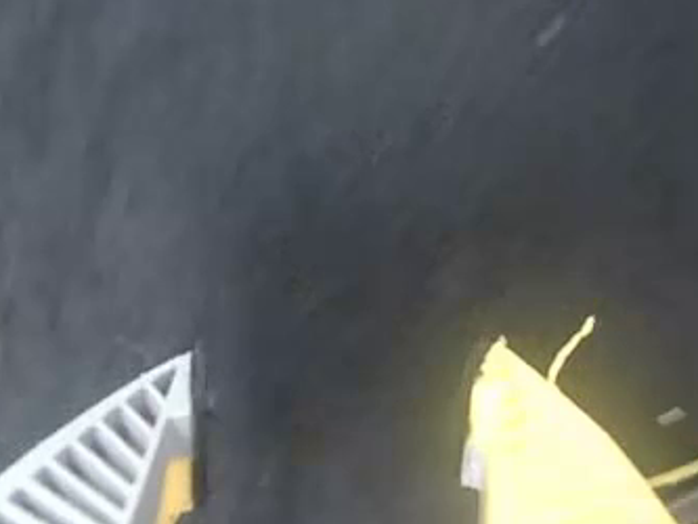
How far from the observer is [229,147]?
13.2 cm

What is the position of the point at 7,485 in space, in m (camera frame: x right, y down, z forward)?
(-0.034, 0.022, 0.095)

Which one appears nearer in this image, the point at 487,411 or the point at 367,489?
the point at 487,411

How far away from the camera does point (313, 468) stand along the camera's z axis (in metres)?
0.14

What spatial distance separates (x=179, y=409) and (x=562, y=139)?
65 millimetres

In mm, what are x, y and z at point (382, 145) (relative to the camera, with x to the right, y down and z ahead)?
(5, -16, 133)

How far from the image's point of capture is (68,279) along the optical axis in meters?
0.13

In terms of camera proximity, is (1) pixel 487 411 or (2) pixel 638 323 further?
(2) pixel 638 323

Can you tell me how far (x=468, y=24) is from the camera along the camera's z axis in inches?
5.17

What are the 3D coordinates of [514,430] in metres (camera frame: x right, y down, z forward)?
(0.018, 0.018, 0.105)

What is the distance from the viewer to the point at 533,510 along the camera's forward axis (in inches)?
3.57

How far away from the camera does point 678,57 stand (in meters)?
0.13

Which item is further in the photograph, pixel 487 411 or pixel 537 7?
pixel 537 7

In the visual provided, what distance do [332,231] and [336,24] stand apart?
2.9 centimetres

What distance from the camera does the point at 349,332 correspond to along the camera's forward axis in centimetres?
13.6

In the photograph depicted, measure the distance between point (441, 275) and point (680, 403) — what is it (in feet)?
0.13

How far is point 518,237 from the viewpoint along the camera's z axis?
0.445 feet

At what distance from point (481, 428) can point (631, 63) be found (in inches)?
2.27

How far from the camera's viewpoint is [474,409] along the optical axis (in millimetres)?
113

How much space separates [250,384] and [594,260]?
0.170 feet
